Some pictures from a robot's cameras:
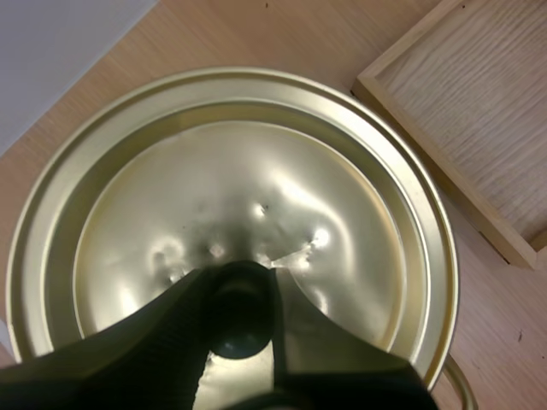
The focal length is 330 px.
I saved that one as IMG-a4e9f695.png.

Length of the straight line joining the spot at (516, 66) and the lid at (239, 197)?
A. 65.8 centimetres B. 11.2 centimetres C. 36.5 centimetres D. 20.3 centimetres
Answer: D
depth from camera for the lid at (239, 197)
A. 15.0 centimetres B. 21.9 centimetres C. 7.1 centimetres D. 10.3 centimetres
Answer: A
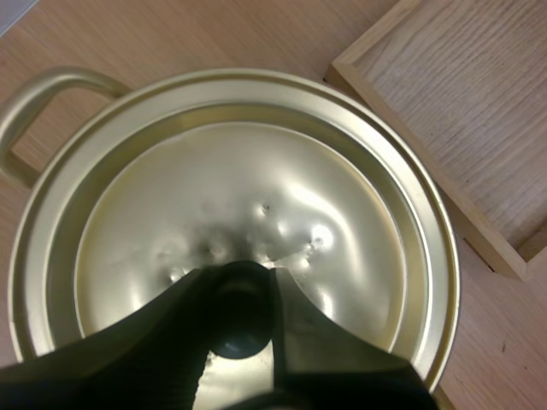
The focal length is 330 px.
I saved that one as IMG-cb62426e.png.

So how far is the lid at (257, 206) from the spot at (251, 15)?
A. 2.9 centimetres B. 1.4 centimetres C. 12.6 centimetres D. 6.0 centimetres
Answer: C
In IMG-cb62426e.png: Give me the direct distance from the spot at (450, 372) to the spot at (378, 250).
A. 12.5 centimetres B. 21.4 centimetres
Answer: A
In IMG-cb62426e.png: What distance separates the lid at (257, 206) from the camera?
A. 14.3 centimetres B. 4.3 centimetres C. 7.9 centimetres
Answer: A
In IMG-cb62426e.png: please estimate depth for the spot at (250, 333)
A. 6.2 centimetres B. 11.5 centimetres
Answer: B
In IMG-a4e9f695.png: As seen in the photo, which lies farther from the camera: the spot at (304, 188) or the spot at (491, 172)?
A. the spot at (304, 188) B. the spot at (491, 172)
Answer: B
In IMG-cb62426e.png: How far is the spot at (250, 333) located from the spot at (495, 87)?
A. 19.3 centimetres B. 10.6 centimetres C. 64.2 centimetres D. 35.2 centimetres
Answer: A
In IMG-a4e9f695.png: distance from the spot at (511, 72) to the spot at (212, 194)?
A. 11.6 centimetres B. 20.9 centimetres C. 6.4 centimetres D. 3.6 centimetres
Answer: B
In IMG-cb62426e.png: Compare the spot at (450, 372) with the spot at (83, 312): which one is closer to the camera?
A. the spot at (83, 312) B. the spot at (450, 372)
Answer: A
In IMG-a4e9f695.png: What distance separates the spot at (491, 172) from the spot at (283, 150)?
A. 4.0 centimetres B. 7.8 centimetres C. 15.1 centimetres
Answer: C
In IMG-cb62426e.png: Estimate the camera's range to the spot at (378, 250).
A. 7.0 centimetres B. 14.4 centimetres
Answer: B
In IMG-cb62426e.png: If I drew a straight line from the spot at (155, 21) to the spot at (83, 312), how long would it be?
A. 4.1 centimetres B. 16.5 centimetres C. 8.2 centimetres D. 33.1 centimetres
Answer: B
